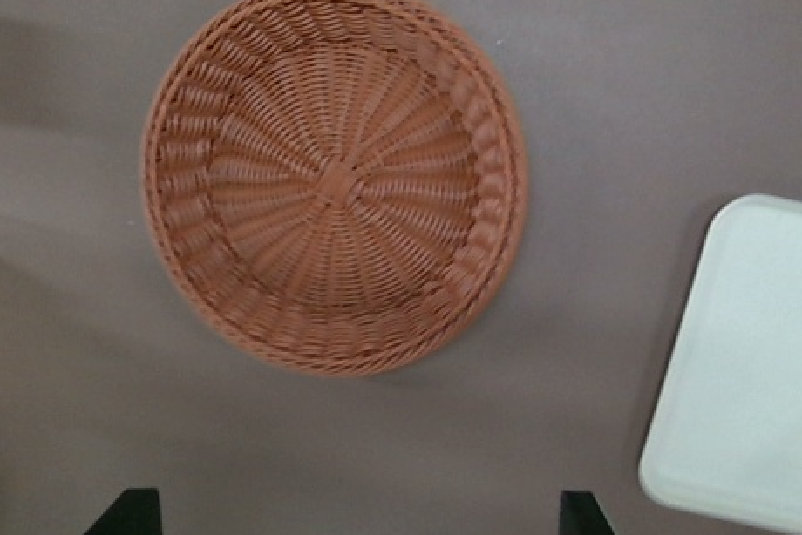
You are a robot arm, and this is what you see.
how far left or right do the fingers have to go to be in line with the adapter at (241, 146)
This image doesn't seem to have an adapter in it.
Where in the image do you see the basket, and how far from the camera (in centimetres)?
(333, 178), 54.5 centimeters
